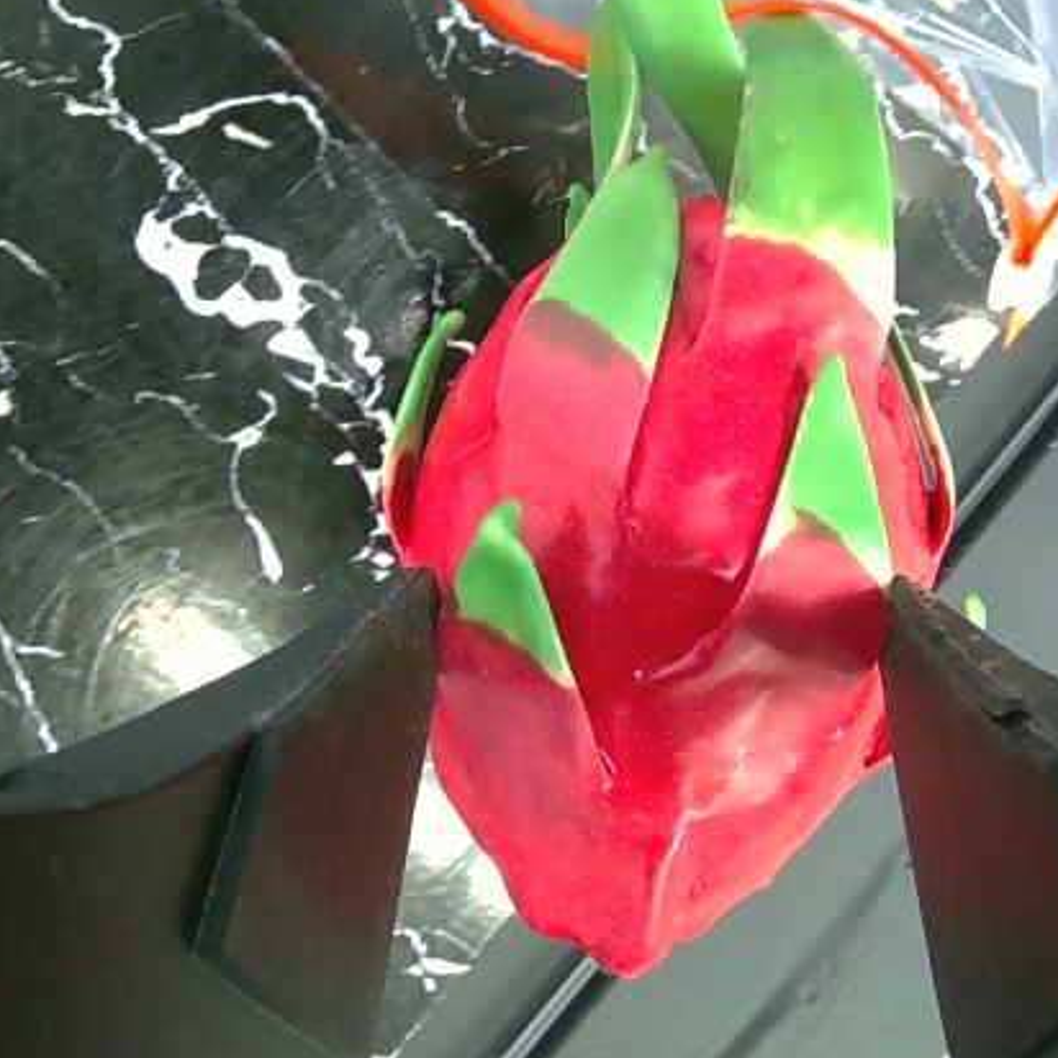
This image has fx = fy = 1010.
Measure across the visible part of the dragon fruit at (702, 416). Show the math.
Actual size: about 14.1 cm
Edge pixels: (521, 913), (839, 45)
Size in pixels = sqrt((839 - 521)^2 + (913 - 45)^2) = 924 px
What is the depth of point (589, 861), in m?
0.14
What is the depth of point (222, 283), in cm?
25.9
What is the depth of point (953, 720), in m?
0.11
